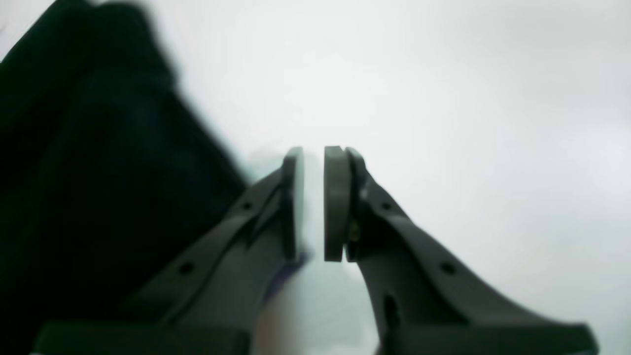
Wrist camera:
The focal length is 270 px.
What's the distance from my viewpoint to the spot at pixel (102, 114)?
16.1 cm
What's nearer the camera in this picture, the spot at pixel (196, 82) or the spot at pixel (449, 68)?
the spot at pixel (449, 68)
What's the distance from my viewpoint to the spot at pixel (71, 53)?
17.2 cm
Find the distance between the spot at pixel (163, 149) and the camera.
15.5 cm
